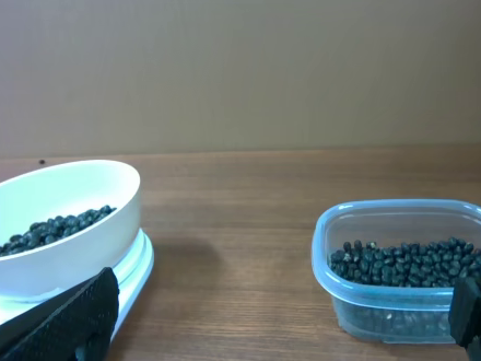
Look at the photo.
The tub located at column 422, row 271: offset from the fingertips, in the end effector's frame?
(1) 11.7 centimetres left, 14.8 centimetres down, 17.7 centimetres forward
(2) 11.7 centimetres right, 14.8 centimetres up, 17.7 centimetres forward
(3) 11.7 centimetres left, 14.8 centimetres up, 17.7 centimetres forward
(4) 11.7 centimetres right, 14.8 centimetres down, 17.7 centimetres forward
4
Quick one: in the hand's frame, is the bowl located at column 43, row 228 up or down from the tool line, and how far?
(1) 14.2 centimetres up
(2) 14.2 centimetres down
2
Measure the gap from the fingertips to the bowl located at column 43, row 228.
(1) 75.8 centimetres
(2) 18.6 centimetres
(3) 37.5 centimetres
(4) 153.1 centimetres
3
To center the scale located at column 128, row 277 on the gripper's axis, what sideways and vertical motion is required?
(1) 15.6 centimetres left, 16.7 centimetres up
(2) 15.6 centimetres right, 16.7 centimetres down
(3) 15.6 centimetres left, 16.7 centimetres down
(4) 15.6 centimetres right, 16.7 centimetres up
3
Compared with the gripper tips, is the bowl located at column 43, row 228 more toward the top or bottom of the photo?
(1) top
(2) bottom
1
